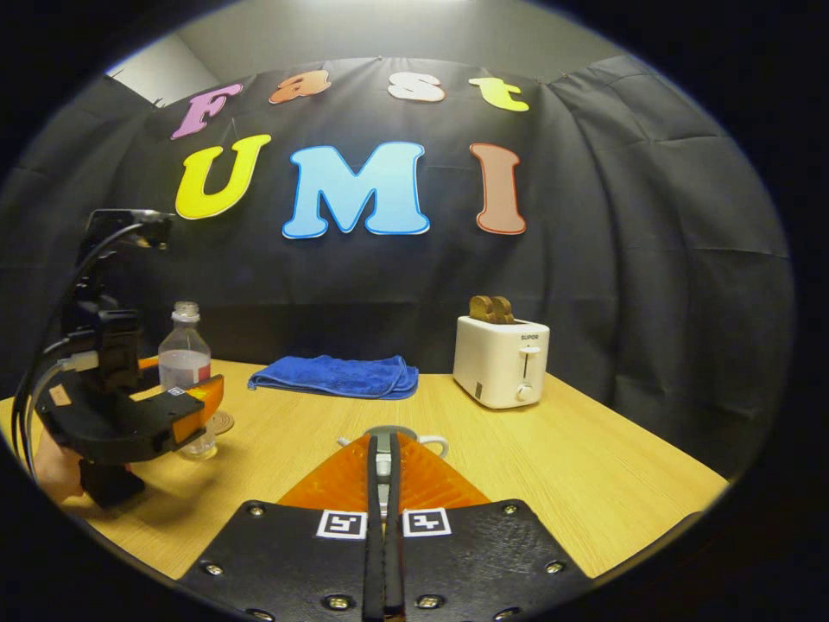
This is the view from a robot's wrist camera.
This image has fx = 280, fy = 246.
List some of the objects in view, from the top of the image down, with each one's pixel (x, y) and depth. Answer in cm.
- blue letter M: [389, 174]; 59.4 cm
- yellow letter U: [192, 202]; 57.7 cm
- white toaster: [500, 365]; 40.8 cm
- blue towel: [389, 378]; 54.5 cm

